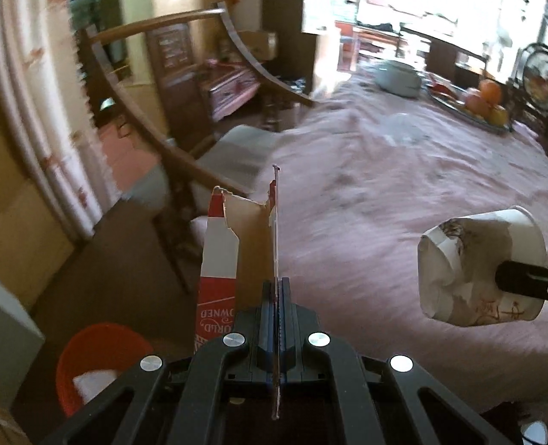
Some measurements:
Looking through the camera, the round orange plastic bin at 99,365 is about 35 cm away.
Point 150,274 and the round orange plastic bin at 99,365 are 79 cm apart.
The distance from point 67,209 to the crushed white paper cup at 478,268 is 162 cm.
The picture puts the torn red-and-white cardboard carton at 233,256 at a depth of 12 cm.
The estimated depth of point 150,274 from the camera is 110 cm.
